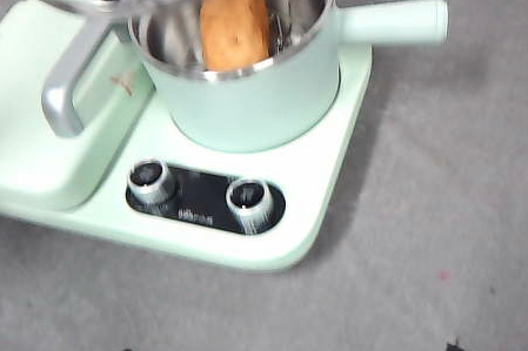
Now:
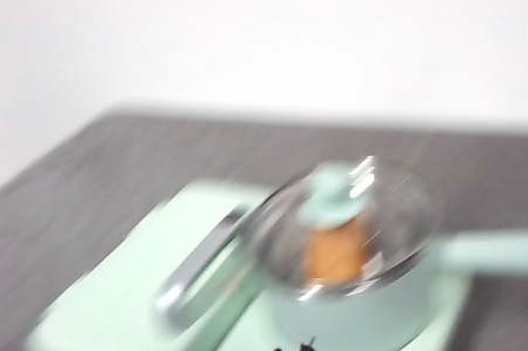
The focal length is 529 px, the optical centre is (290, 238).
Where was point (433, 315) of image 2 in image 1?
[337, 92]
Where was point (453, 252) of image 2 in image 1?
[352, 21]
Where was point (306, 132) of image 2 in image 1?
out of view
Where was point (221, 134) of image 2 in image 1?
out of view
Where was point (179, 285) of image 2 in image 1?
[65, 83]
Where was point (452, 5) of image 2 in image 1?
out of view
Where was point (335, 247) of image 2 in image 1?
[232, 23]
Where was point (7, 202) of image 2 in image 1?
out of view
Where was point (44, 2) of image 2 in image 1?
out of view
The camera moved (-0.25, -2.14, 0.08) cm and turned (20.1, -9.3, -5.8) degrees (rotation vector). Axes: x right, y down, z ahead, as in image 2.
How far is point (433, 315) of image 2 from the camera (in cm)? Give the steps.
In image 1: (337, 92)
Lens distortion: small
With the camera's turn undone = (337, 92) rotated by (-20.1, 9.3, 5.8) degrees = (429, 290)
Shift in y = 290 - 315 = -25 px
Pixels from centre = 290 - 238 = 52 px
Depth = (focal length · move down - pixels from centre · move ahead) / shift = (529 · (-2.14) - 52 · 0.08) / (-25) = (-1132.06 - 4.16) / (-25) = -1136.22 / (-25) = 45.4 cm
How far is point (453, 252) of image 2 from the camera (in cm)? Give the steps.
In image 1: (352, 21)
Lens distortion: small
With the camera's turn undone = (352, 21) rotated by (-20.1, 9.3, 5.8) degrees = (446, 225)
Shift in y = 225 - 252 = -27 px
Pixels from centre = 225 - 238 = -13 px
Depth = (focal length · move down - pixels from centre · move ahead) / shift = (529 · (-2.14) - (-13) · 0.08) / (-27) = (-1132.06 - (-1.04)) / (-27) = -1131.02 / (-27) = 41.9 cm
